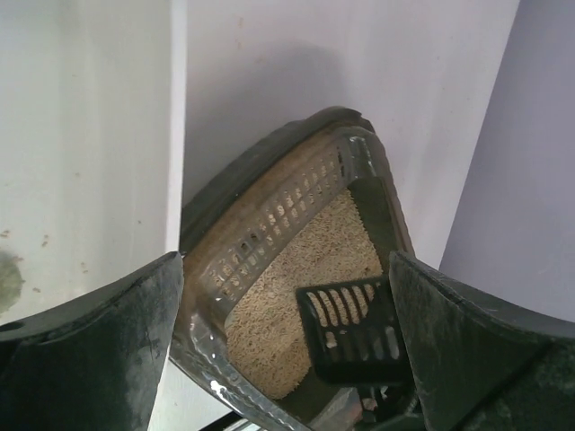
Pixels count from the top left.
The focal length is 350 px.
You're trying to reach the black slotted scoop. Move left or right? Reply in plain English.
Right, that's it.
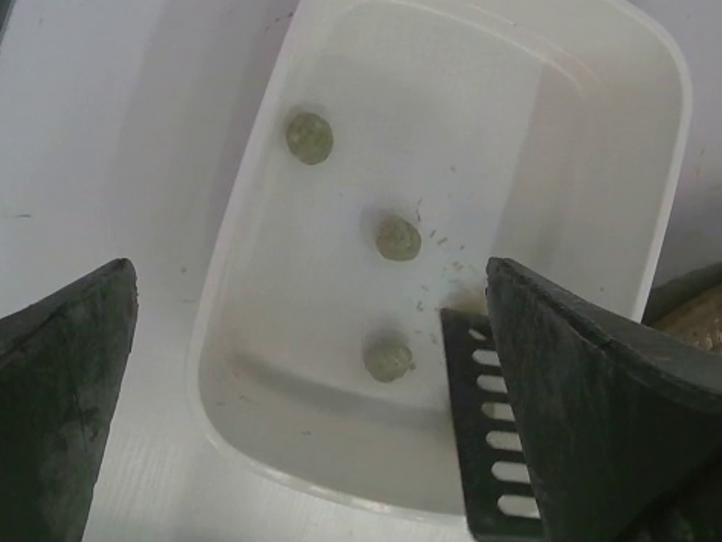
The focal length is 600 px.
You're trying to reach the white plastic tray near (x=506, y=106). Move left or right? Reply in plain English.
Right, that's it.
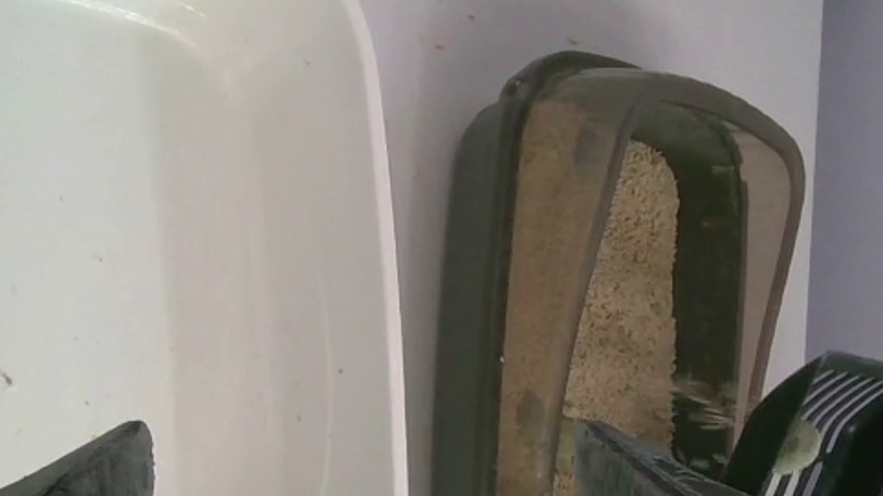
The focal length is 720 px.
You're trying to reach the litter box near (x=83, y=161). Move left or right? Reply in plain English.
Left, that's it.
